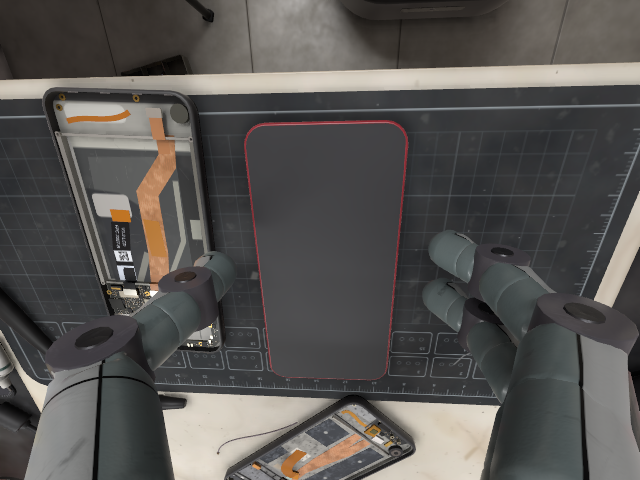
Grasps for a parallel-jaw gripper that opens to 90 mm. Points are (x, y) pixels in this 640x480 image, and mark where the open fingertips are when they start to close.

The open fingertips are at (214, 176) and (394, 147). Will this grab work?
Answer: No

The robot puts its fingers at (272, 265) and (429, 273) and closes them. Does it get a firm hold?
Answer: No

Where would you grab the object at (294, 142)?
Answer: [[249, 269], [407, 271]]

